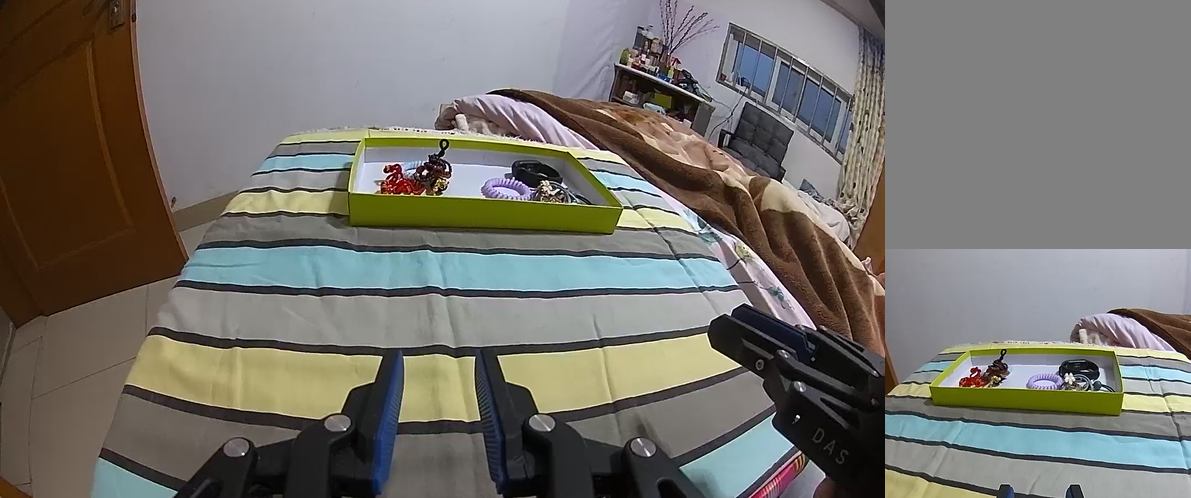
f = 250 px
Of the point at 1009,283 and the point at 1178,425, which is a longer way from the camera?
the point at 1009,283
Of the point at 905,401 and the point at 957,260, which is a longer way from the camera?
the point at 957,260
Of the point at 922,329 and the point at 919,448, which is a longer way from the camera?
the point at 922,329
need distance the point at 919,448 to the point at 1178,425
approximately 0.33 m
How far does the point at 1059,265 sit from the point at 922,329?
approximately 0.87 m
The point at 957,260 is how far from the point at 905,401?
approximately 1.10 m
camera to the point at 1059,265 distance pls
approximately 1.36 m
